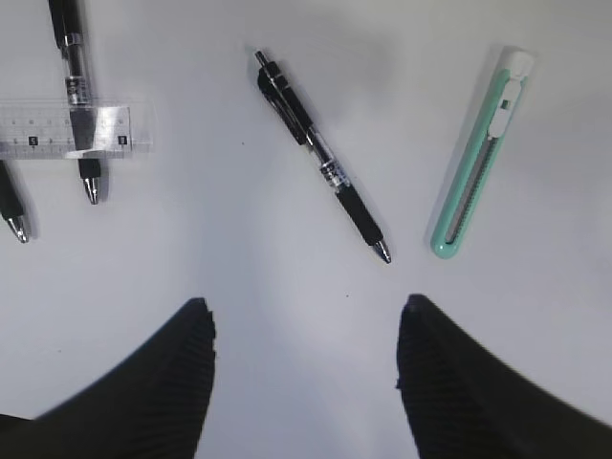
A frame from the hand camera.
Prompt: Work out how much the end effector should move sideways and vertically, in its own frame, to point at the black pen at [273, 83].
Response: You'd move 1.4 centimetres left and 2.9 centimetres up.

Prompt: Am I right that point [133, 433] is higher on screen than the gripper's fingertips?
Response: No.

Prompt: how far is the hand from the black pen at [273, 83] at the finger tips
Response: Around 17.9 centimetres, I'd say.

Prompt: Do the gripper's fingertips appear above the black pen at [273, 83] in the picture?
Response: No.

